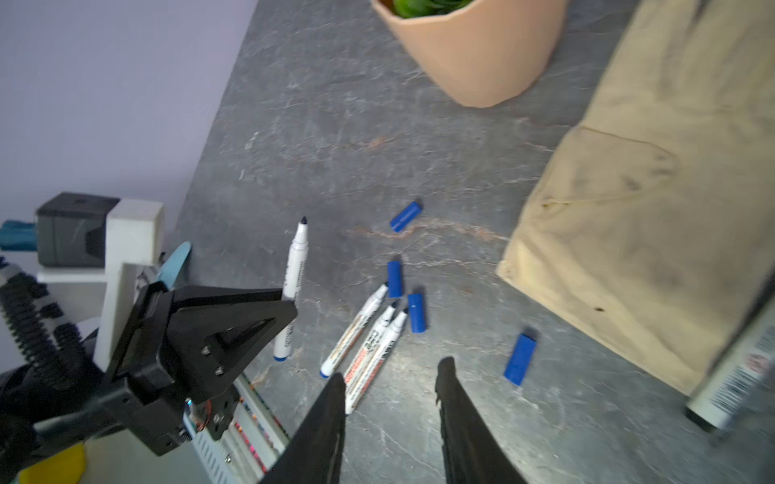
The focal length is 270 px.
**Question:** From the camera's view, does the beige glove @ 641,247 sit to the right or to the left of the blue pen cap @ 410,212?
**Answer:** right

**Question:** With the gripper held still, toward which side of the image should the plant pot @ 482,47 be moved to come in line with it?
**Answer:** left

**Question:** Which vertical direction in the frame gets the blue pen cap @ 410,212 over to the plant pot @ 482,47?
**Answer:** up

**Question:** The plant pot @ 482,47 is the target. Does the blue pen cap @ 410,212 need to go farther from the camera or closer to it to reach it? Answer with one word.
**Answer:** closer

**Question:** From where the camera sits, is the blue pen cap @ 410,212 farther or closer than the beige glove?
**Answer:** farther

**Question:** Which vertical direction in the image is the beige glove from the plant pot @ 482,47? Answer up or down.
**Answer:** down

